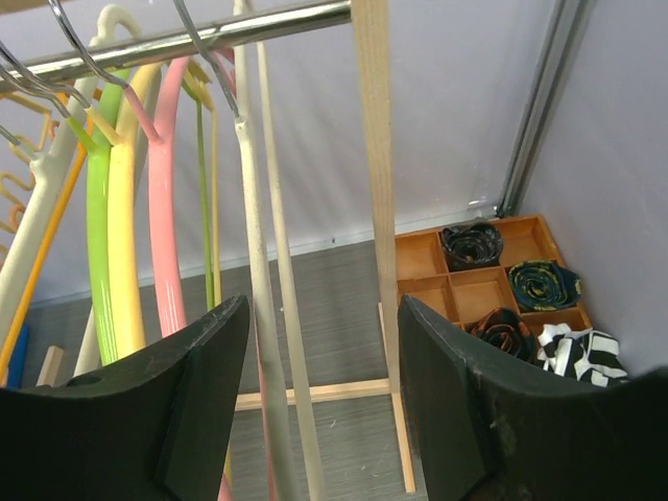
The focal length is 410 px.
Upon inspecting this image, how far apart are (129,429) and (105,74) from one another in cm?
14.8

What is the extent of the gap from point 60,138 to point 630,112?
1.710 feet

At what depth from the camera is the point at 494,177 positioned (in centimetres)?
72.1

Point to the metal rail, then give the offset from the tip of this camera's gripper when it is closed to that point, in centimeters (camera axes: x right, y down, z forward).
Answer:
[208, 37], offset (-4.3, -10.0, 0.3)

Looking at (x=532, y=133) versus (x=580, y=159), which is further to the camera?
(x=532, y=133)

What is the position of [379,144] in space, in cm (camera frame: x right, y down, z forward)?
(2.4, -5.1, 19.0)

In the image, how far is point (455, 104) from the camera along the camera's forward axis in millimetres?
580

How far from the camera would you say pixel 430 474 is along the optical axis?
10.4cm

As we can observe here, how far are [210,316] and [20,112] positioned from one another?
56.2 cm

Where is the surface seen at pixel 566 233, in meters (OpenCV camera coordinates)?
(0.361, -0.033, 0.617)

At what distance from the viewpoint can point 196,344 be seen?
0.315 ft

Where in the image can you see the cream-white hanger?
[257,219]

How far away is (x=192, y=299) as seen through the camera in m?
0.764

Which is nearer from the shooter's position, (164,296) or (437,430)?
(437,430)

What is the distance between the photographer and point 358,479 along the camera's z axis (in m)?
0.559

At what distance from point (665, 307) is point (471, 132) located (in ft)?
1.119

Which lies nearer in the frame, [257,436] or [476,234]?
[257,436]

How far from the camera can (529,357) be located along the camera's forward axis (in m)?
0.548

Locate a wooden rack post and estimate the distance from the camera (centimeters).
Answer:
(376, 208), 22.8 centimeters

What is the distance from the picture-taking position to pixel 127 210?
177 mm
